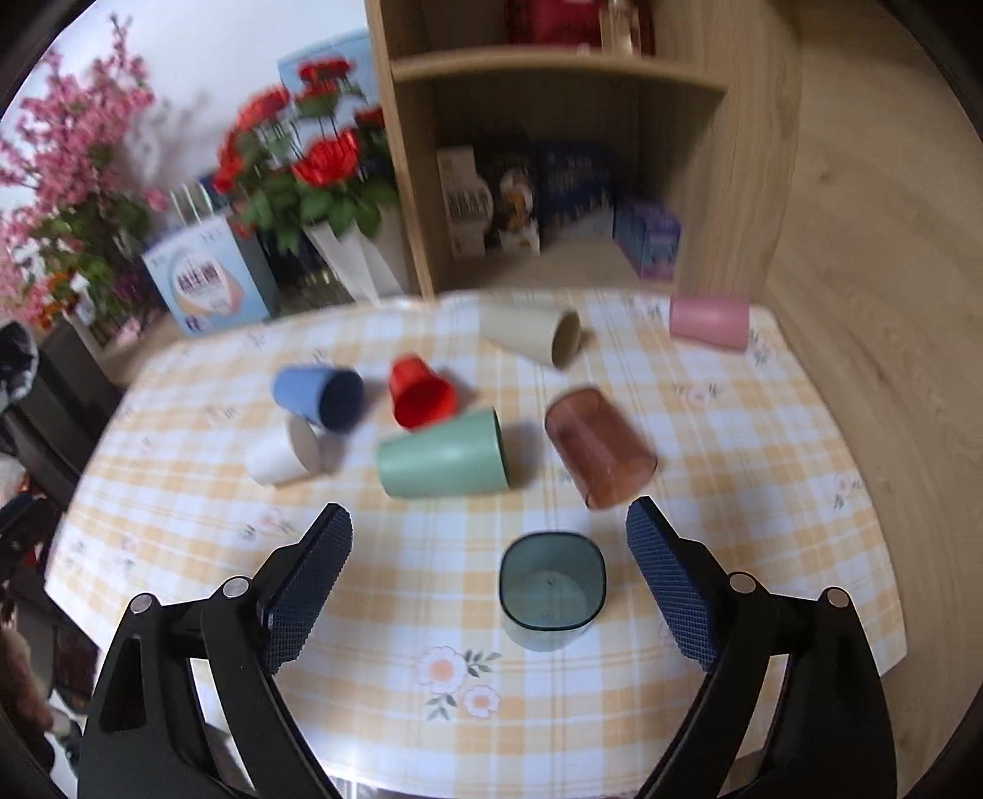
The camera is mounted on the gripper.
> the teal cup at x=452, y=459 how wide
About 6.1 centimetres
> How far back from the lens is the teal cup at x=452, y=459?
About 30.0 centimetres
